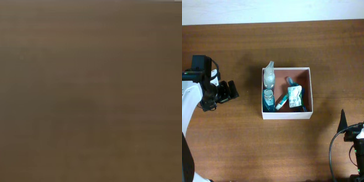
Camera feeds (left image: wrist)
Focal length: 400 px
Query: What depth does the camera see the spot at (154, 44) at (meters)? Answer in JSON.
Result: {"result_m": 0.502}
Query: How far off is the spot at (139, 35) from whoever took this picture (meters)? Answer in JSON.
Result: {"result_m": 0.522}
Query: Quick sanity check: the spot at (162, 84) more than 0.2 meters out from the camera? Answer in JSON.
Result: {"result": true}
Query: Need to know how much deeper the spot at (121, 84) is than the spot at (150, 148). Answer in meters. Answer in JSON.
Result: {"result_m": 0.077}
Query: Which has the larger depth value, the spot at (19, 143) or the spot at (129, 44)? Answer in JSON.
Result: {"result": "spot at (129, 44)"}
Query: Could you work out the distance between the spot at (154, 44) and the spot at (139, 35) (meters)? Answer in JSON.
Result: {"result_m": 0.029}
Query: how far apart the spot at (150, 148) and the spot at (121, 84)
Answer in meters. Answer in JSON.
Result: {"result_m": 0.097}
